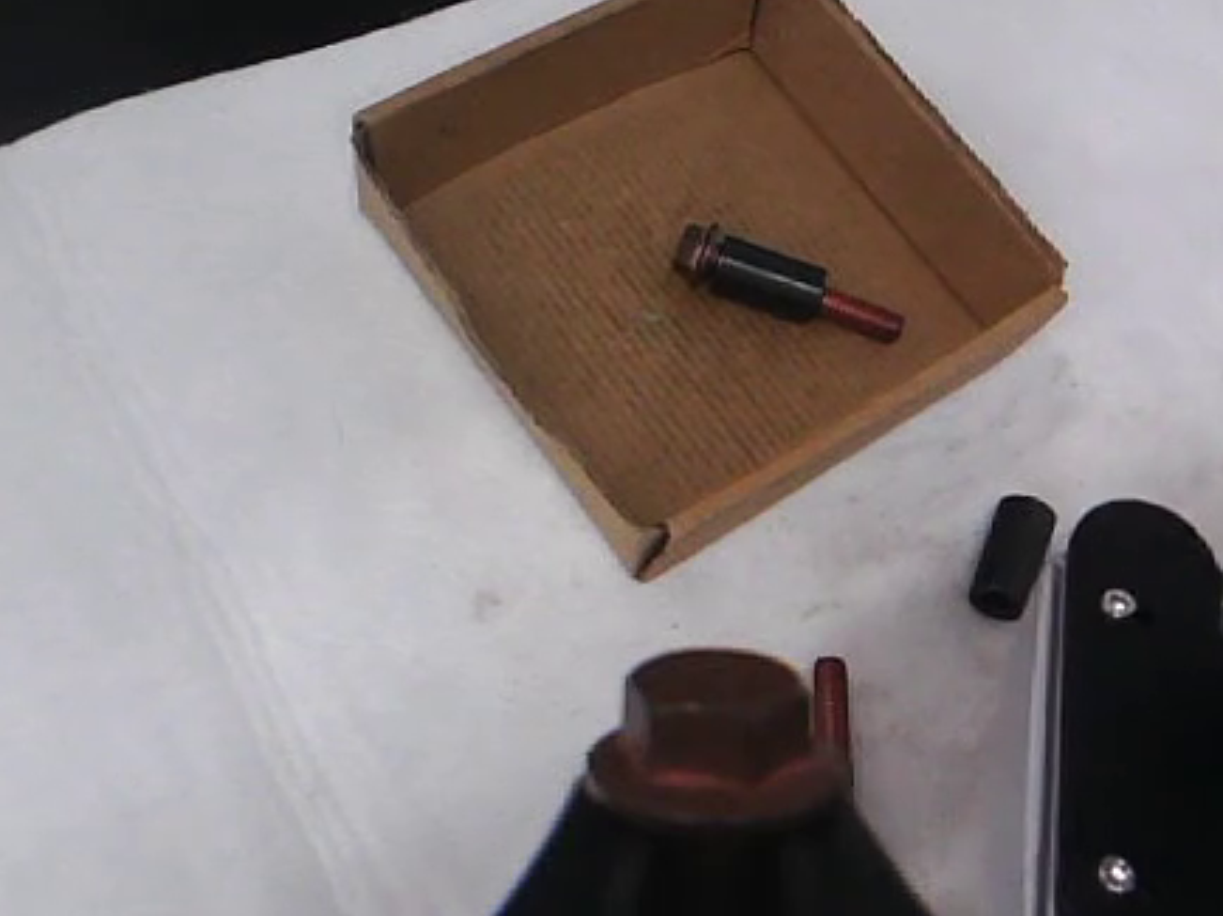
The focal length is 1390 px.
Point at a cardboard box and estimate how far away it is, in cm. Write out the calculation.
Pixel: (548, 288)
Edge pixels: (559, 23), (867, 444)
Size in the image = sqrt((867 - 559)**2 + (444 - 23)**2) = 522 px
Real size ~ 15.8 cm
Distance from the camera = focal length * real size / size in the image = 1390 * 15.8 / 522 = 42.1 cm
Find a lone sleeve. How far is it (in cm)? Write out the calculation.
Pixel: (1015, 556)
Edge pixels: (990, 618), (1034, 496)
Size in the image = sqrt((1034 - 990)**2 + (618 - 496)**2) = 130 px
Real size ~ 3.9 cm
Distance from the camera = focal length * real size / size in the image = 1390 * 3.9 / 130 = 41.7 cm
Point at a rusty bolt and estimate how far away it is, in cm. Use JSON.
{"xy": [719, 734], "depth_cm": 10.0}
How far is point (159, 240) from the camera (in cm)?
41.1
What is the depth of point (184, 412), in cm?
39.0
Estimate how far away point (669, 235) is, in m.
0.445
